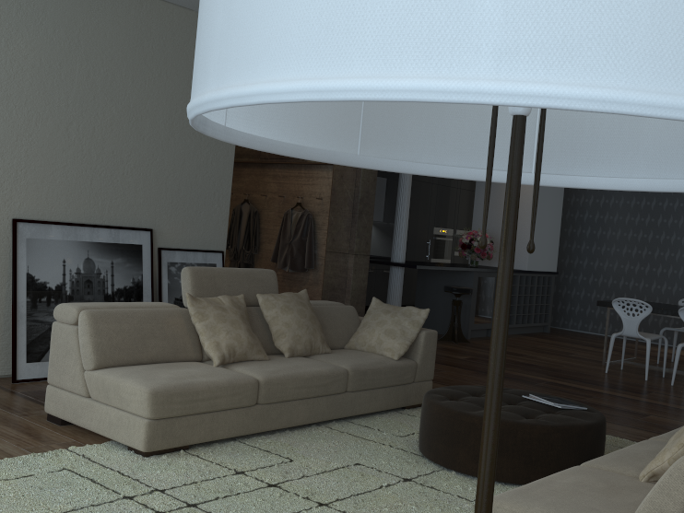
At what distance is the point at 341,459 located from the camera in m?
4.50

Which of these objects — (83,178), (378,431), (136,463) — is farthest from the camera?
(83,178)

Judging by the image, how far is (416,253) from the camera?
13.4m

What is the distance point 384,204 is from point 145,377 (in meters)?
9.26

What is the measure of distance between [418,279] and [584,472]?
797cm

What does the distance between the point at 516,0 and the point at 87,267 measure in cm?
608

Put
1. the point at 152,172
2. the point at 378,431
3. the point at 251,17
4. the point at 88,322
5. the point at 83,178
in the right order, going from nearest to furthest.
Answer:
the point at 251,17, the point at 88,322, the point at 378,431, the point at 83,178, the point at 152,172

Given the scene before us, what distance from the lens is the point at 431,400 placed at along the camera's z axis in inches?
183

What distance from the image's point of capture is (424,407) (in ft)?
15.4

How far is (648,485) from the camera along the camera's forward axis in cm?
315

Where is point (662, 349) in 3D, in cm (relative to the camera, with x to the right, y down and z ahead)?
(454, 132, 1151)

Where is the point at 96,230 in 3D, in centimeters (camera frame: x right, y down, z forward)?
(-189, -20, 634)

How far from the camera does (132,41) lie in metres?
6.44

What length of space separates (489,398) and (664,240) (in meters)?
12.2

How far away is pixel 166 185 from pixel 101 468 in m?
3.26

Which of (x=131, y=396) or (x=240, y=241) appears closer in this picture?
(x=131, y=396)

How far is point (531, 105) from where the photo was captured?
21.1 inches

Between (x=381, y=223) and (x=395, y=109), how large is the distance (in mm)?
12223

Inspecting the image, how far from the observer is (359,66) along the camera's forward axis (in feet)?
1.89

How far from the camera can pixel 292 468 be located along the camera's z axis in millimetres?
4246

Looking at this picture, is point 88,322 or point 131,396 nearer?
point 131,396

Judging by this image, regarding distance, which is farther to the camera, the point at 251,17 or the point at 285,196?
the point at 285,196

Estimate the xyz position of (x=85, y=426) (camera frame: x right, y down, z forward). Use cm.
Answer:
(-141, 93, 455)
